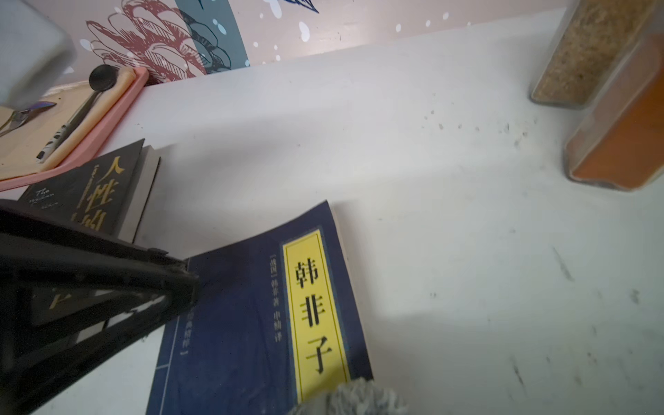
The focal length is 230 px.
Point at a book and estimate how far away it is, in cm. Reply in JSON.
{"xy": [266, 344], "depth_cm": 11.4}
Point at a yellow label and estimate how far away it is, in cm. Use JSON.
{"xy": [319, 352], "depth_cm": 10.1}
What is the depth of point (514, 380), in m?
0.112
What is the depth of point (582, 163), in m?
0.132
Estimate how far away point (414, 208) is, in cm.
14.6
